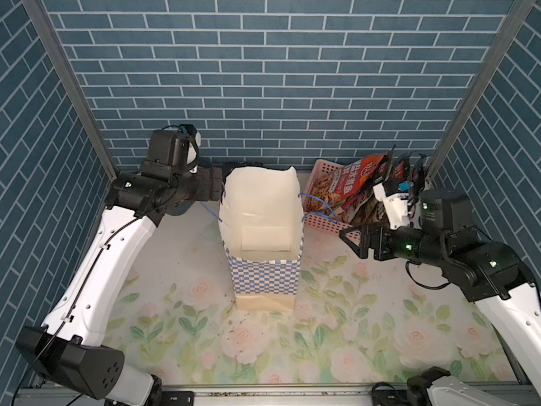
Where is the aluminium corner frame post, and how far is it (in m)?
(59, 57), 0.907 m
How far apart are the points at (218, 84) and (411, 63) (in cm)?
56.3
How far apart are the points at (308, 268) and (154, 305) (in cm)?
45.0
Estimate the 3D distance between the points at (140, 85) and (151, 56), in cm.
10.4
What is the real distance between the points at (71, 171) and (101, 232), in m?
0.664
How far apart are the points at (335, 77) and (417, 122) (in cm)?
34.6
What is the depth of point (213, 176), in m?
0.674
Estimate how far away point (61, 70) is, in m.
0.938
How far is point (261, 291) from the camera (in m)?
0.819
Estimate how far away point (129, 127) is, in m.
1.123
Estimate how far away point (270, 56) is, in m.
0.938
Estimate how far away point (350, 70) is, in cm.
97.1
